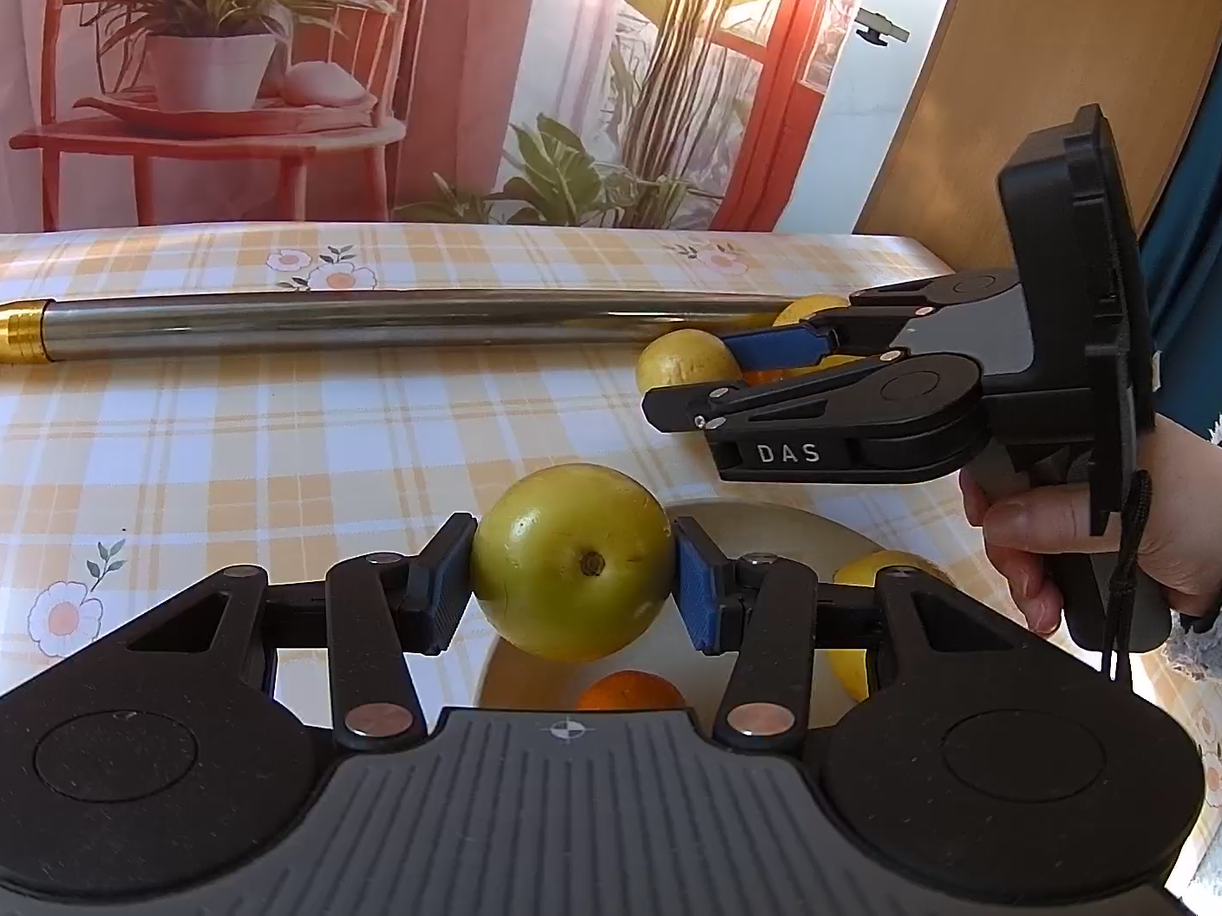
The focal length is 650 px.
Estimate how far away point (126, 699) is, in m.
0.052
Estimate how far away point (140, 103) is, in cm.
52.7
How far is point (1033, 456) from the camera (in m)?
0.165
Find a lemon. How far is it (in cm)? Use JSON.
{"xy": [689, 354], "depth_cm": 28.3}
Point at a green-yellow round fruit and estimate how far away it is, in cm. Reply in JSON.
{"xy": [573, 557], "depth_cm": 12.3}
